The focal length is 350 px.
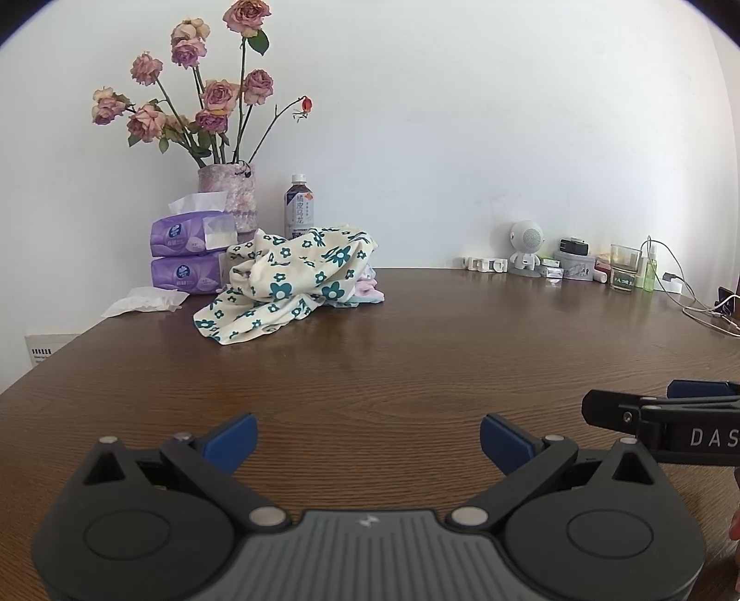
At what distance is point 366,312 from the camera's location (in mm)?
452

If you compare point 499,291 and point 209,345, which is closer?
point 209,345

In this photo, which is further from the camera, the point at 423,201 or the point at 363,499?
the point at 423,201

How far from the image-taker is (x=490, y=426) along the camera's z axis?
128 millimetres

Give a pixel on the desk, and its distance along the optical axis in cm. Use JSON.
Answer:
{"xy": [416, 351], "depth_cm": 33.3}

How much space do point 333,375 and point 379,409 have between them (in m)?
0.06

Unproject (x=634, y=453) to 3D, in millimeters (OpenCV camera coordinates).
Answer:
(75, 33, 72)

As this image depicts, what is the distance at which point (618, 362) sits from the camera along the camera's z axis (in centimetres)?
30.5

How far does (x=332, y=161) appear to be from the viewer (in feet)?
2.29

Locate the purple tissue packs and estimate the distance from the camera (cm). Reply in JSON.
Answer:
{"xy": [184, 249], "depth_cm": 49.6}

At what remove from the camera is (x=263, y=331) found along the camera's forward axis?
0.37 m

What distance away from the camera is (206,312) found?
0.40m

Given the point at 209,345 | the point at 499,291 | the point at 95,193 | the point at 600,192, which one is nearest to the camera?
the point at 209,345

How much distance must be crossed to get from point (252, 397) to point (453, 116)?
0.76m

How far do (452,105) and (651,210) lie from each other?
731 mm

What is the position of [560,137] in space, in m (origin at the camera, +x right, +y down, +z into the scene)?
(0.502, -0.522, 0.696)

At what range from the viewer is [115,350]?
322 mm

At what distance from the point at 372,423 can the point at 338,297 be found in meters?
0.23

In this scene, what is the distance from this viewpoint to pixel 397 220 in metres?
0.76
